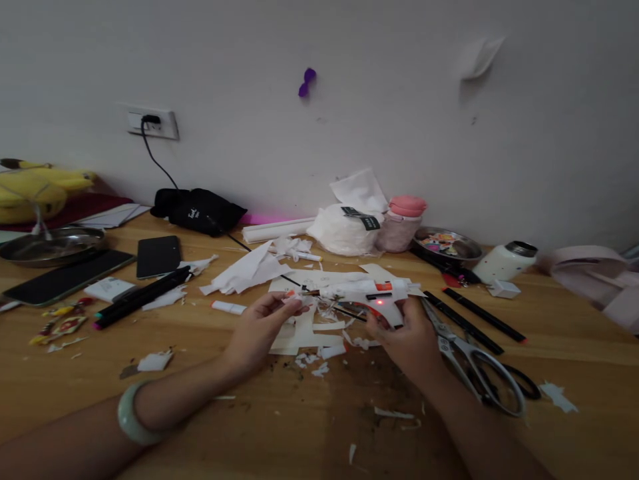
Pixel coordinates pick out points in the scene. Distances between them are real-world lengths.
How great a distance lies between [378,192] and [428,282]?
12.43 inches

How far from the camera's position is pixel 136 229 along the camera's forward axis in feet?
1.666

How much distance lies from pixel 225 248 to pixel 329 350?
0.363 metres

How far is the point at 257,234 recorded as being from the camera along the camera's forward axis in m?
0.511

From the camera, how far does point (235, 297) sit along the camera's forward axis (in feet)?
1.198

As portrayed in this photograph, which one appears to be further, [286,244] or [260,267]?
[286,244]

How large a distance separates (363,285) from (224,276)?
0.851 feet

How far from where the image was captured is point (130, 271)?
1.256 ft

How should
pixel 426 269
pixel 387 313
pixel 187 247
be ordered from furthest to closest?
pixel 426 269, pixel 187 247, pixel 387 313

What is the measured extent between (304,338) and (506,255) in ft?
1.507

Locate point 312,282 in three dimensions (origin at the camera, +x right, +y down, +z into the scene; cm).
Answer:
(-1.3, 11.1, 41.6)

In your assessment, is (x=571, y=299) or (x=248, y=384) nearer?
(x=248, y=384)

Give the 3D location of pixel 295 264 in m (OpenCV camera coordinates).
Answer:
(-0.053, 0.073, 0.472)

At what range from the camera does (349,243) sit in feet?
1.515

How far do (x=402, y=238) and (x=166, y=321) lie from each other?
0.503 m

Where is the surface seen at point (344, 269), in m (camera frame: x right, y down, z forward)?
(0.056, 0.085, 0.466)

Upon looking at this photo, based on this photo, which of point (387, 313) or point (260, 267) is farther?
point (260, 267)

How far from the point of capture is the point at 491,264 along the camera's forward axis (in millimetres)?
464

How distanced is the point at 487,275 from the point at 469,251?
0.427 feet

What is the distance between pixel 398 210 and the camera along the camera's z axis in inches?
19.14

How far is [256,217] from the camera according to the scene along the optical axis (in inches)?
23.98

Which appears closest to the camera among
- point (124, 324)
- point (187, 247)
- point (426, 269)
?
point (124, 324)

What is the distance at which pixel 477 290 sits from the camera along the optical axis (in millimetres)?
465
